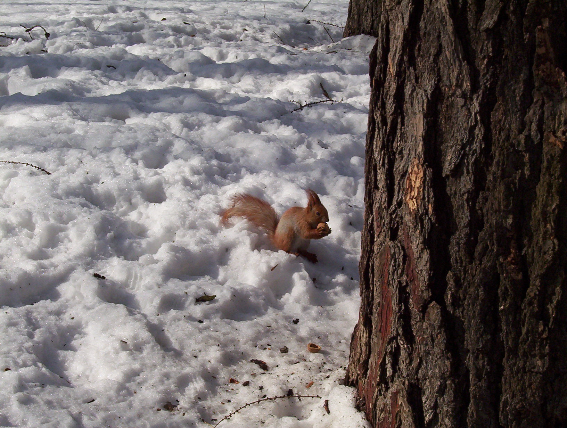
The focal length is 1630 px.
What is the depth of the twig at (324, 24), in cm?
715.0
